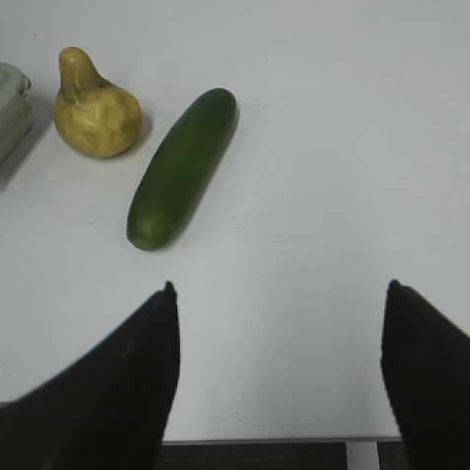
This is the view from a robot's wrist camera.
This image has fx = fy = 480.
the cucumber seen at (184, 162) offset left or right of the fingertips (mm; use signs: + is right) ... -75
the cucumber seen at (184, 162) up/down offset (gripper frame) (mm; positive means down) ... 49
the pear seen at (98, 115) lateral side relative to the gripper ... left
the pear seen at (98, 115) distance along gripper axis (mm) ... 306
